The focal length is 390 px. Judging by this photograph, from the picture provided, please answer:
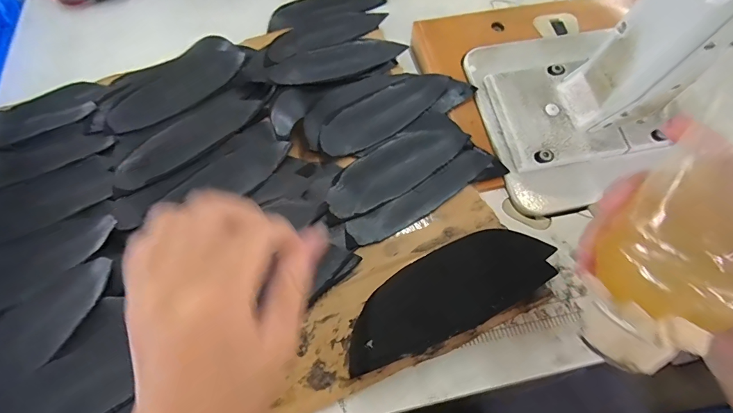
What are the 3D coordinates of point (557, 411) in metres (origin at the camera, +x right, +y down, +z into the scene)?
(0.184, 0.197, 0.368)

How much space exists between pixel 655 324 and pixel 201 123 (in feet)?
1.157

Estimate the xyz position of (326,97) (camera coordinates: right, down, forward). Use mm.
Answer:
(-36, -99, 367)

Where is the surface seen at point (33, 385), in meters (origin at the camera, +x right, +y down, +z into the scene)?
(-0.209, 0.113, 0.247)

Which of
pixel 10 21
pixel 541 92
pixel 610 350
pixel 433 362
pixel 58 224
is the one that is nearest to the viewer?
pixel 610 350

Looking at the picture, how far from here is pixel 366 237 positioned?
305 mm

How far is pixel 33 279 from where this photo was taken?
0.279m

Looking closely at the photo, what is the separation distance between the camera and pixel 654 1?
0.873 ft

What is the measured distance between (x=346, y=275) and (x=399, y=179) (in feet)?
0.311

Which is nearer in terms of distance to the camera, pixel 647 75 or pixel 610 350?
pixel 610 350

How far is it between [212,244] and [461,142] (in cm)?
24.2

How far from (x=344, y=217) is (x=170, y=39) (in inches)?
11.45

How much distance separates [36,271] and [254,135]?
18.6cm

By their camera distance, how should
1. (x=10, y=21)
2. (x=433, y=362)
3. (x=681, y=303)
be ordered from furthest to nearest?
(x=10, y=21)
(x=433, y=362)
(x=681, y=303)

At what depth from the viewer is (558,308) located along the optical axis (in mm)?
288

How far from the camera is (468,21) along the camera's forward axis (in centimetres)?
41.0

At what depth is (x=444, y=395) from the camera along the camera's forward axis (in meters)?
0.258

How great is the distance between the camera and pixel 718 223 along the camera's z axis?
0.219m

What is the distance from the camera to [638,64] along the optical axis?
0.291 metres

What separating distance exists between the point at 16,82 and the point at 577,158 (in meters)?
0.536

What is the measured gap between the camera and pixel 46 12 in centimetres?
45.2

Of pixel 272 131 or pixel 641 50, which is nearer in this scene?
pixel 641 50

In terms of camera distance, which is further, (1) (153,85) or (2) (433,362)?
(1) (153,85)
